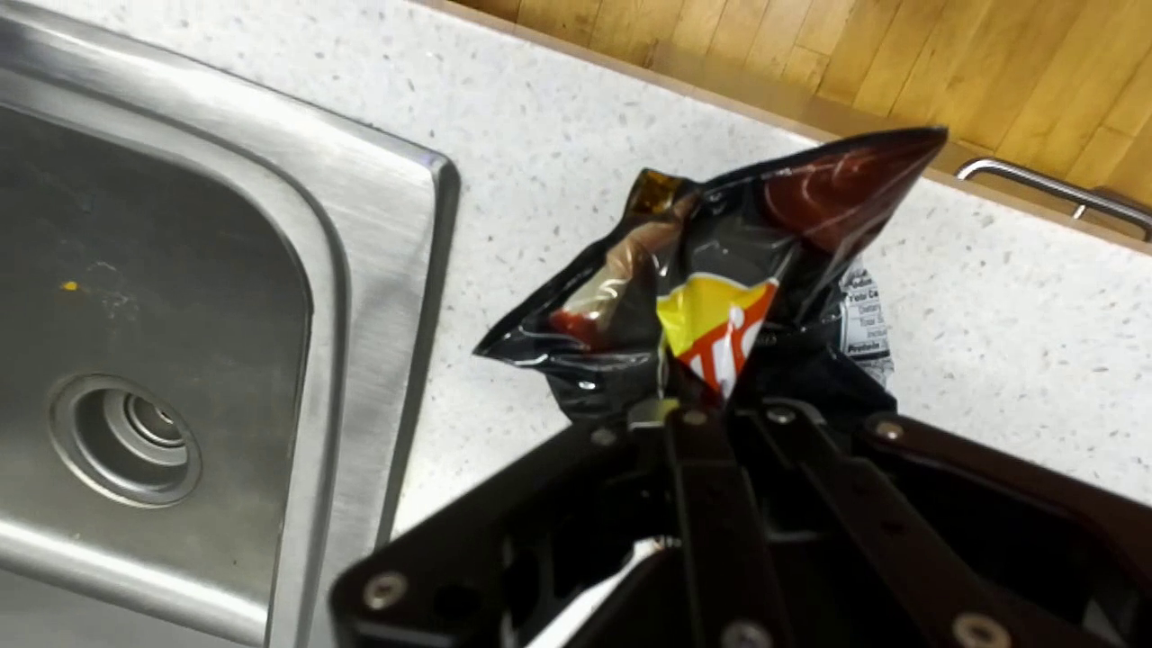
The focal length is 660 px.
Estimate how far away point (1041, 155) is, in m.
1.007
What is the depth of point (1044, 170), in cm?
101.5
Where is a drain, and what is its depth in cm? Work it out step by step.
Pixel: (121, 437)
Edges: (57, 396), (192, 488)
Size in pixels = √((192 - 57)² + (488 - 396)²) = 163 px
Physical size ≈ 11.3 cm
Depth = focal length × physical size / size in pixels = 660 × 11.3 / 163 = 45.8 cm
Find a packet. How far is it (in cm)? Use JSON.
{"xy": [722, 275], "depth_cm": 14.1}
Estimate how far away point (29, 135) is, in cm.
37.5
